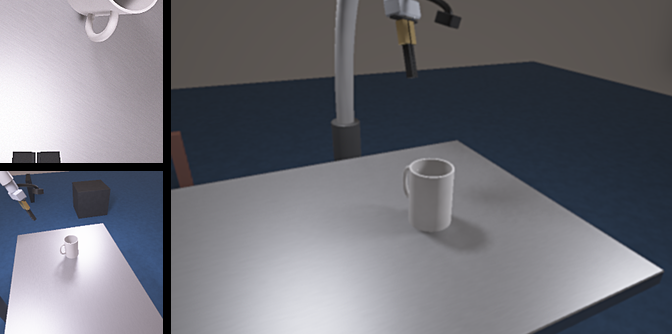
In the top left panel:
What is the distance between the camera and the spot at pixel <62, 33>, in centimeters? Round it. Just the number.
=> 35
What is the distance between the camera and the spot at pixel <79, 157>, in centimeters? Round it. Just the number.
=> 41
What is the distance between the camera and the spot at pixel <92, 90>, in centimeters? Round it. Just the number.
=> 39
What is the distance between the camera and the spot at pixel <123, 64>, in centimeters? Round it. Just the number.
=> 40
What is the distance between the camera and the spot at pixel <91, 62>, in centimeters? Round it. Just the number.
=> 38
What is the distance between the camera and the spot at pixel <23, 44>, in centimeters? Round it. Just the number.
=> 34
